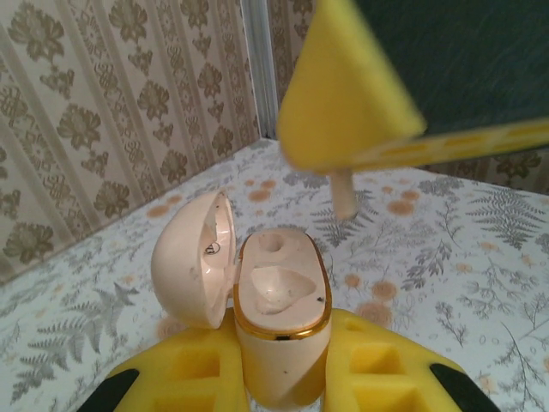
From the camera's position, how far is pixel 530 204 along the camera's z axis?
0.493 metres

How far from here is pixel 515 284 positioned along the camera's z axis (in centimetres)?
37.7

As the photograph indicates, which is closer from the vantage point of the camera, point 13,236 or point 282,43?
point 13,236

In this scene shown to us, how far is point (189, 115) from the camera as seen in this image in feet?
2.258

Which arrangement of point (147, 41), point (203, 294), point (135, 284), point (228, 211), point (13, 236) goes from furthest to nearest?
1. point (147, 41)
2. point (13, 236)
3. point (135, 284)
4. point (228, 211)
5. point (203, 294)

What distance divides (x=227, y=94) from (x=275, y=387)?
754mm

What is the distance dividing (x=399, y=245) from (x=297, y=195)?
7.95 inches

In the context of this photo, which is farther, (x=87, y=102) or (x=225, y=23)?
(x=225, y=23)

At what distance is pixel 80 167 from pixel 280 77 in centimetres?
47.7

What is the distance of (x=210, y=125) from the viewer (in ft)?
2.432

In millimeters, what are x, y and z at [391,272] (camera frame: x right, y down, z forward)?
(141, 82, 412)

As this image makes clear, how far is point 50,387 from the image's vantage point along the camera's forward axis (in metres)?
0.333

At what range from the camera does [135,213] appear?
597 millimetres

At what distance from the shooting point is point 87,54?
511 millimetres

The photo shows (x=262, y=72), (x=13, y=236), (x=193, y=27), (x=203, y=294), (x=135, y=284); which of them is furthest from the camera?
(x=262, y=72)

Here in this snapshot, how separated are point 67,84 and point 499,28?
59.4 cm

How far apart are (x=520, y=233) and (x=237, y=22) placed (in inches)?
26.02

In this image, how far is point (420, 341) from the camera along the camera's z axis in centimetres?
33.2

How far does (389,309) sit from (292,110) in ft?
1.119

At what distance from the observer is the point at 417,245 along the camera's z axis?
1.473 feet

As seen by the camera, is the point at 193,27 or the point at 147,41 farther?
the point at 193,27

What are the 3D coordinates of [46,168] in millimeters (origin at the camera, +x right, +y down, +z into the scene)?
(-355, -58, 509)

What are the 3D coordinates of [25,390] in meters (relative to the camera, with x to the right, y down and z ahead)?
(-0.254, 0.185, 0.334)
